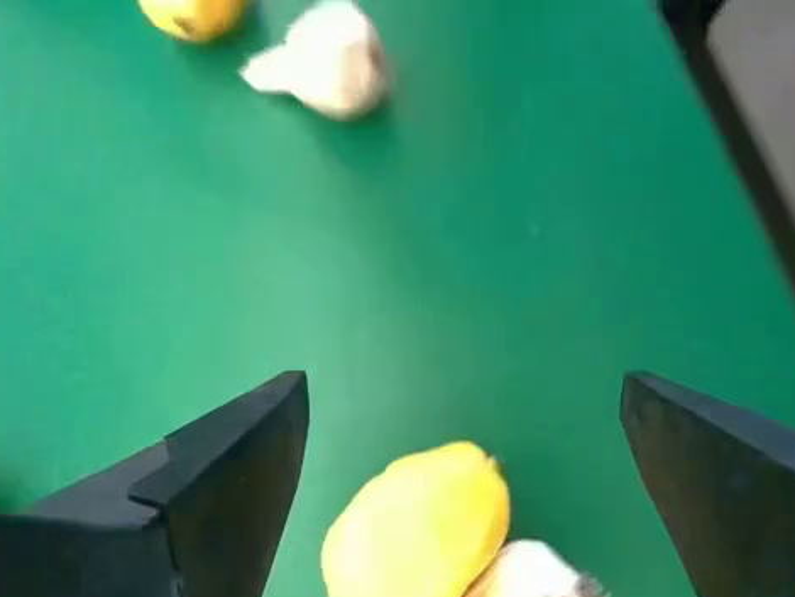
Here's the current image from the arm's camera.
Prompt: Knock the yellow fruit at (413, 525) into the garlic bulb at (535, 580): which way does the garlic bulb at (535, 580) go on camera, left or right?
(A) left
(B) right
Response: B

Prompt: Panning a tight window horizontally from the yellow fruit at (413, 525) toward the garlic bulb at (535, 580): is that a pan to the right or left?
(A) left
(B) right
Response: B

